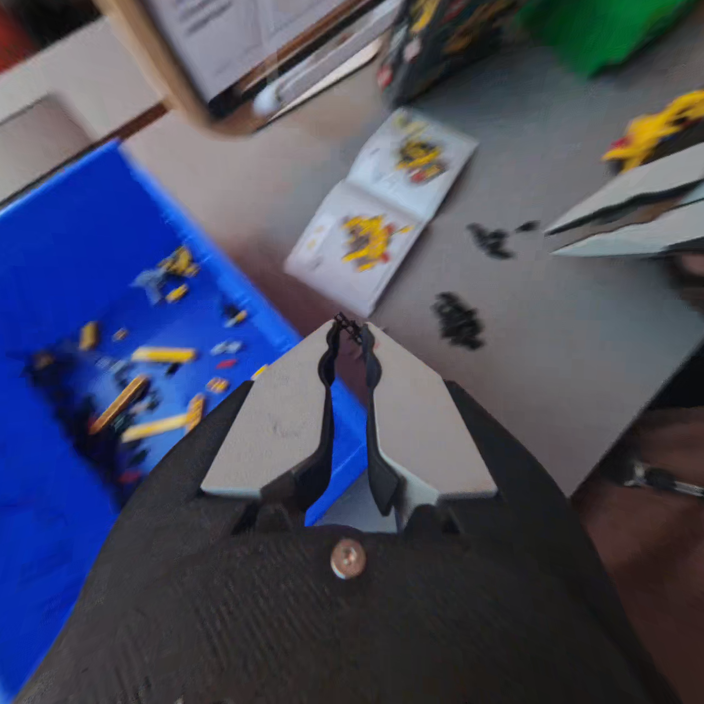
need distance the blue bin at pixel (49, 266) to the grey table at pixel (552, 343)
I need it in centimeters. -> About 44.3 centimeters
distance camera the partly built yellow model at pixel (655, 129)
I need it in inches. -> About 11.5 inches
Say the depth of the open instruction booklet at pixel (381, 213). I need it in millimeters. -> About 300 millimeters
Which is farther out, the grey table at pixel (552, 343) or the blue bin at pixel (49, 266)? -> The grey table
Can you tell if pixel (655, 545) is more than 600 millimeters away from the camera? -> No
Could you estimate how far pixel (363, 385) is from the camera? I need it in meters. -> About 0.278 meters
